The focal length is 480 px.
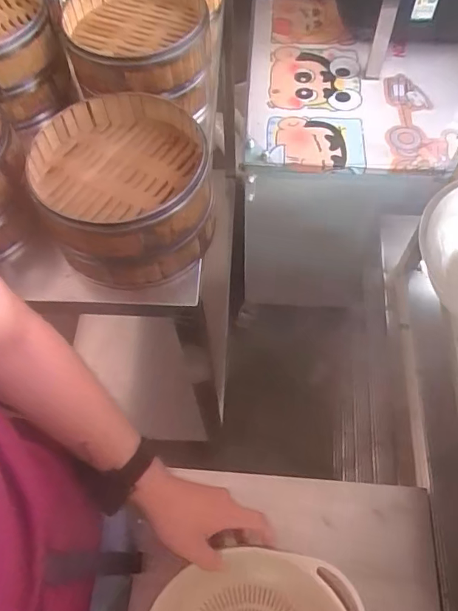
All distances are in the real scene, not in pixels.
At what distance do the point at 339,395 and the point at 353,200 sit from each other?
662mm

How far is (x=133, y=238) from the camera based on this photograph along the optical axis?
1.747 ft

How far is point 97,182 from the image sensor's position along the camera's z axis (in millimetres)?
595

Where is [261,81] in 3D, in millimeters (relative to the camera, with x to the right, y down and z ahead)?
(77, -533, 1138)

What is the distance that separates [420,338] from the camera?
0.95 metres

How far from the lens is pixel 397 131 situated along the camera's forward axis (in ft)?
3.15

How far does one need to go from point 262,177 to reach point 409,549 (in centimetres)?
81.5

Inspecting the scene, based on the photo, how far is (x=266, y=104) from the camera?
1.07 m

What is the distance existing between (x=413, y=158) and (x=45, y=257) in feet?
2.30

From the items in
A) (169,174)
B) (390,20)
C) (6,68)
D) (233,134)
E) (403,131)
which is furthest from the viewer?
(233,134)

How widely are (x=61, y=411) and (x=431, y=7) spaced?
1043mm

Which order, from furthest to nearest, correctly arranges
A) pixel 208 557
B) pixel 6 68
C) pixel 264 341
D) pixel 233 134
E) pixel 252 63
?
pixel 233 134, pixel 264 341, pixel 252 63, pixel 6 68, pixel 208 557

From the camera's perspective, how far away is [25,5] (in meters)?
0.81

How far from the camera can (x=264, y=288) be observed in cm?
153.1

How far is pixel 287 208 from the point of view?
44.35 inches

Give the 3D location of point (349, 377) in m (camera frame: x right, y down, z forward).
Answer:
(0.363, 0.217, 1.440)

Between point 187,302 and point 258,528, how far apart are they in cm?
28.2

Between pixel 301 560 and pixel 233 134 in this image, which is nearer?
pixel 301 560

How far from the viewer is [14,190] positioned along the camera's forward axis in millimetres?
637

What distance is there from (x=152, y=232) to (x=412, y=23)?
87.7 centimetres

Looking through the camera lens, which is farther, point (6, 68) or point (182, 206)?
point (6, 68)

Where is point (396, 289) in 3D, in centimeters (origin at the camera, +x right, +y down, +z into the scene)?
(32.7, -3.1, 93.0)

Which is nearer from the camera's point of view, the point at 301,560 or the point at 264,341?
the point at 301,560
